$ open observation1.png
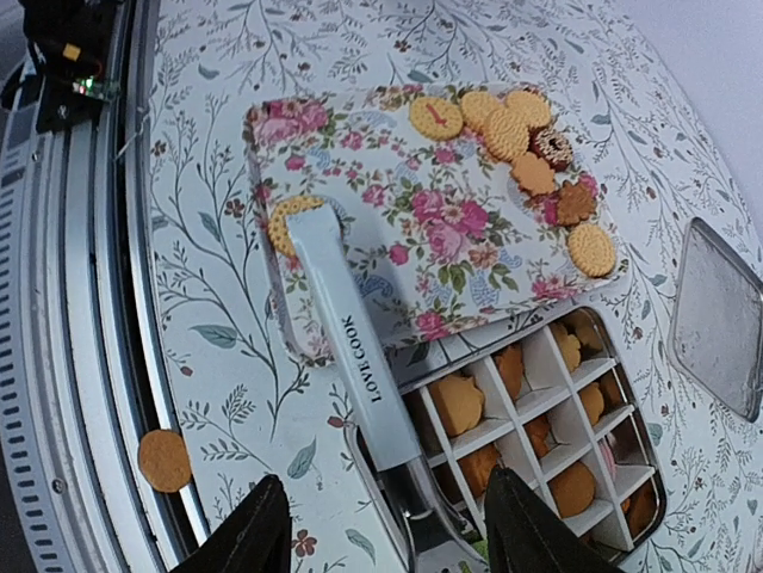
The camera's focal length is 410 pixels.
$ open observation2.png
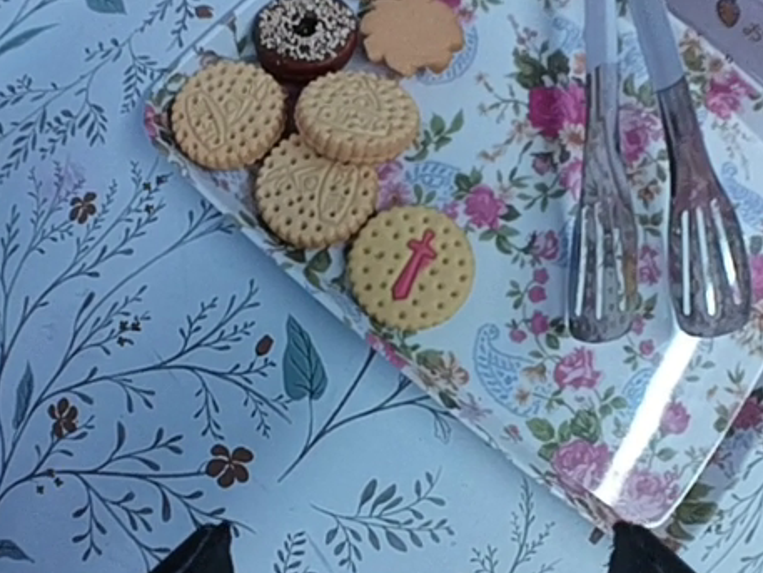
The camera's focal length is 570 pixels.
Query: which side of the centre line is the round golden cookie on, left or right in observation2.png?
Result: left
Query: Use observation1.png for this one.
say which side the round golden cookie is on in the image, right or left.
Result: right
